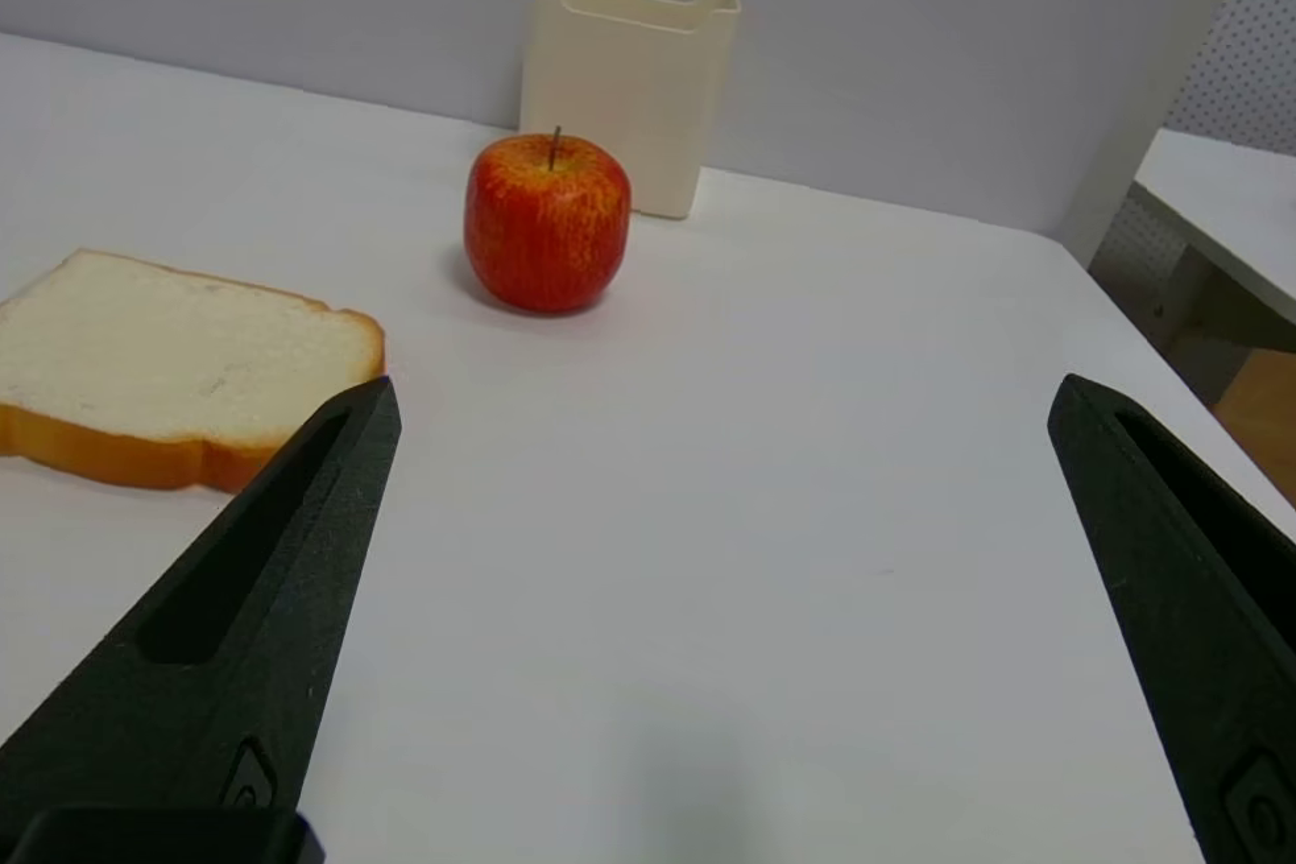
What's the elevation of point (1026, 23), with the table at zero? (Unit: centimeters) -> It's 13.3 cm up.
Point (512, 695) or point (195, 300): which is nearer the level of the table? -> It's point (512, 695).
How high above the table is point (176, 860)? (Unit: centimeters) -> Its height is 13.7 cm.
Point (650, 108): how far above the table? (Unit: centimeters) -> It's 6.4 cm up.
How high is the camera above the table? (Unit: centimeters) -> It's 19.5 cm up.
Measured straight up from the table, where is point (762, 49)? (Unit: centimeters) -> It's 8.4 cm up.
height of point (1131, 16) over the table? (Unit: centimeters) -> Its height is 14.9 cm.
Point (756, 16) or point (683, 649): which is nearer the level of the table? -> Point (683, 649) is lower.
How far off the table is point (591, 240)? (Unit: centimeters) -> Its height is 4.4 cm.
